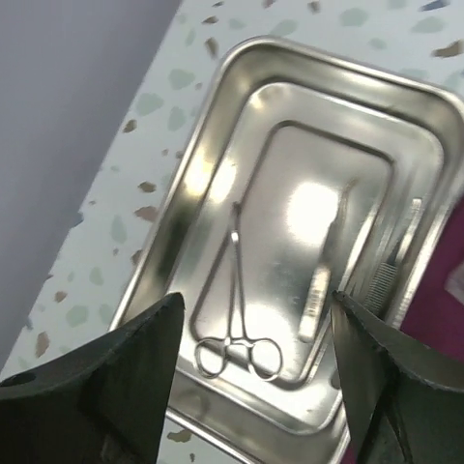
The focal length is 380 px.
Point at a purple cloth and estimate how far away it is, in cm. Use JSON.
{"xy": [439, 321], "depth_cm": 23.3}
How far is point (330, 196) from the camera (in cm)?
25.8
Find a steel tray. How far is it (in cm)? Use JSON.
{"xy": [297, 121], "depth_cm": 26.6}
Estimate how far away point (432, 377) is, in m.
0.069
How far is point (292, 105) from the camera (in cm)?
26.7
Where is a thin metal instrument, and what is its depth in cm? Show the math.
Pixel: (321, 279)
Edges: (304, 341), (347, 183)
Span in pixels = sqrt((347 - 304)**2 + (341 - 183)**2) = 164 px
True span ~ 11.1 cm
Distance from the camera = focal length * true span / span in pixels = 380 * 11.1 / 164 = 25.7 cm
